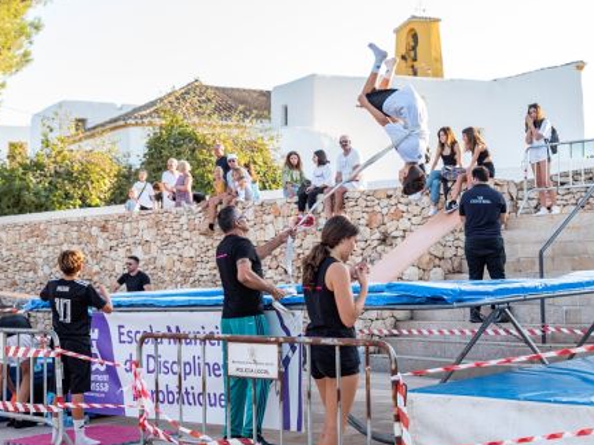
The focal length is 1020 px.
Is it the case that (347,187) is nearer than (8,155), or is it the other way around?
(347,187)

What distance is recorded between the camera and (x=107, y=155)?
106 ft

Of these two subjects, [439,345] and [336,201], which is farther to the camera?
[336,201]

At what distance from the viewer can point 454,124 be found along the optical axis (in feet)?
125

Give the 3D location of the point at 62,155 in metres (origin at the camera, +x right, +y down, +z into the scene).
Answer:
(-6.59, -1.88, 29.05)

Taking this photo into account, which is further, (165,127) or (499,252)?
(165,127)

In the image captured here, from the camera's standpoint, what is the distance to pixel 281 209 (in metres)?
17.3

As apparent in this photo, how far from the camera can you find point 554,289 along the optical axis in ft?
26.0

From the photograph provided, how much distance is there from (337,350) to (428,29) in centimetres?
4492

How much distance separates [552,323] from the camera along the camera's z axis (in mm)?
11668

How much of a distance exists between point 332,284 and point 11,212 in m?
23.4

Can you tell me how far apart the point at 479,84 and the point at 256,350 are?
112ft

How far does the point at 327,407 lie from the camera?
19.5 ft

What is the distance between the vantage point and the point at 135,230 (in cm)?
2110

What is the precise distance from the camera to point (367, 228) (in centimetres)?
1555

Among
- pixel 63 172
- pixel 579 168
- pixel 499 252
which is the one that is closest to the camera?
pixel 499 252

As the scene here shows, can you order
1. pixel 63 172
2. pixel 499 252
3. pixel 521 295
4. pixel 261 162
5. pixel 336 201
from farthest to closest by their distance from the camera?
pixel 261 162 → pixel 63 172 → pixel 336 201 → pixel 499 252 → pixel 521 295

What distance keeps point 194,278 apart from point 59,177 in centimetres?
1065

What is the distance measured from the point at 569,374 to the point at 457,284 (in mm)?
978

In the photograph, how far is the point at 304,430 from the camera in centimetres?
827

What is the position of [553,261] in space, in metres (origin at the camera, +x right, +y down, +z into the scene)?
(3.30, 0.50, 13.08)

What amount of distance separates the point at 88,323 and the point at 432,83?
102 feet

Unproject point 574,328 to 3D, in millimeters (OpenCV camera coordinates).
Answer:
(3043, 1171, 11180)
